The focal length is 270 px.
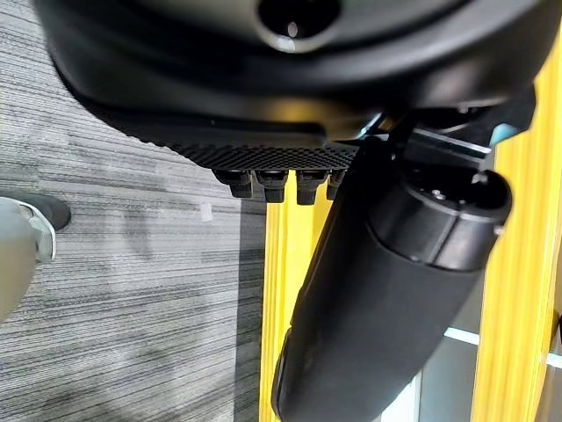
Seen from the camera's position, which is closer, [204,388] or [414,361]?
[414,361]

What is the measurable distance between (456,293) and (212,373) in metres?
0.764

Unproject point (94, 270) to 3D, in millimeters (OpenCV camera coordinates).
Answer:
(-386, 95, 515)

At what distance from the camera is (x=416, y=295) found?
69 mm

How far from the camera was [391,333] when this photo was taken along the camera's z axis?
0.252ft

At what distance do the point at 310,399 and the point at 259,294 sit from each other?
697 millimetres

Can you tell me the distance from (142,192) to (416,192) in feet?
1.995

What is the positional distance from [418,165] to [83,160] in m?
0.605

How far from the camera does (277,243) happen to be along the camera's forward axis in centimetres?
56.2

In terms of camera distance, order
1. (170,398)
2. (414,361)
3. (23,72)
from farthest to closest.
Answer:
(170,398)
(23,72)
(414,361)

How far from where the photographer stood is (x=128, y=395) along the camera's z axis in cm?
56.4

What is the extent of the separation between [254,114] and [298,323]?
68 mm

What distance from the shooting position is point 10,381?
444 millimetres

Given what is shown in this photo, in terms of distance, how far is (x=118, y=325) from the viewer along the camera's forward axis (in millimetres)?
547

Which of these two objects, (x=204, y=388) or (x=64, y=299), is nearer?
(x=64, y=299)

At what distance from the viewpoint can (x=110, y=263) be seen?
531 millimetres

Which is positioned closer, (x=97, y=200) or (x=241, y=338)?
(x=97, y=200)

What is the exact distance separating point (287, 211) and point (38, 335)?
1.652ft

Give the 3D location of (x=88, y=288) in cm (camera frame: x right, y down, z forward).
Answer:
(-39.5, 13.0, 51.1)

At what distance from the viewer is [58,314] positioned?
0.484 metres

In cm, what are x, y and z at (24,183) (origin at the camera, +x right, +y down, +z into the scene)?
(-45.3, -6.4, 44.3)

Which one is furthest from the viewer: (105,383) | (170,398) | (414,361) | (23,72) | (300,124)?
(170,398)

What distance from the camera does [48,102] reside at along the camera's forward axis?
0.454 meters
